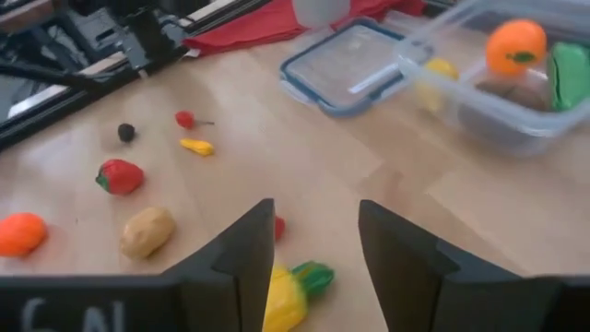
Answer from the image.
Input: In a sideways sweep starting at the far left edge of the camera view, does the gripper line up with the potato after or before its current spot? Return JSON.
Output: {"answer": "before"}
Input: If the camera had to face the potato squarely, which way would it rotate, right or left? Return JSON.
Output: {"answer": "left"}
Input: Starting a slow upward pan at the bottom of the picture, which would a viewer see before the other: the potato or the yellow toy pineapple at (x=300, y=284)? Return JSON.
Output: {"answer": "the yellow toy pineapple"}
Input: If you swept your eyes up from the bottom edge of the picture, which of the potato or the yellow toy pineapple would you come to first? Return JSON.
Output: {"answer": "the yellow toy pineapple"}
